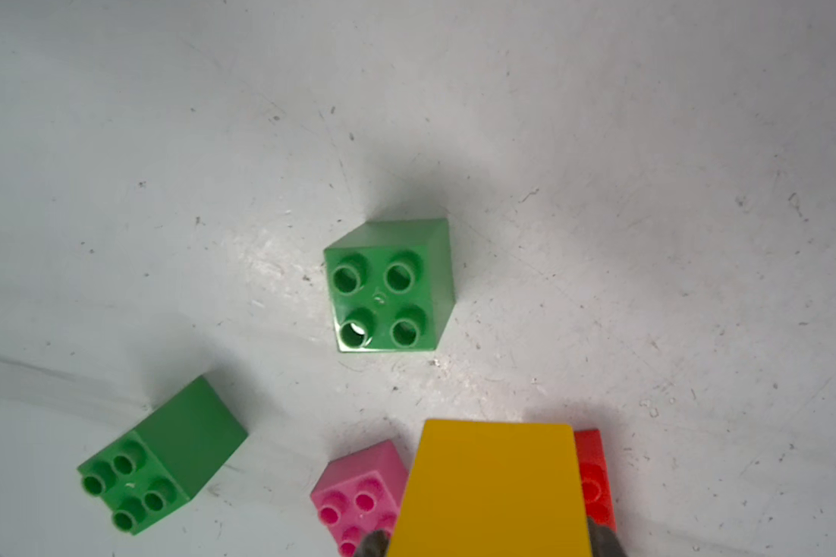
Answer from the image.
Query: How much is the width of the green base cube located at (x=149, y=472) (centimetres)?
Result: Somewhere near 3 cm.
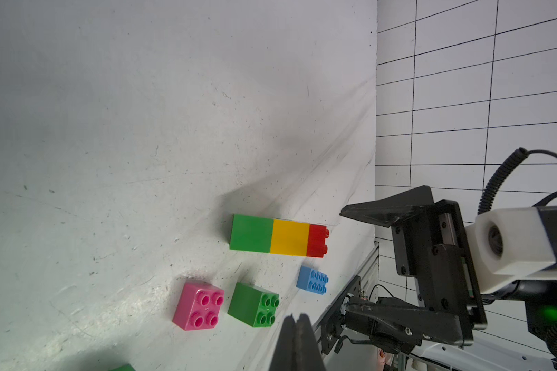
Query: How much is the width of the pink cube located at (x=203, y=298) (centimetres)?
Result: Somewhere near 4 cm.
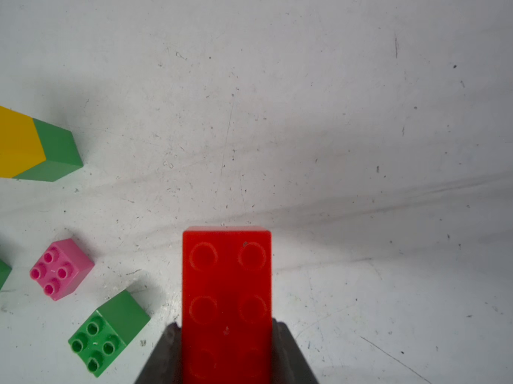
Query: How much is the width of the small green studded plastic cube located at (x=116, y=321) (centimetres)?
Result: Somewhere near 3 cm.
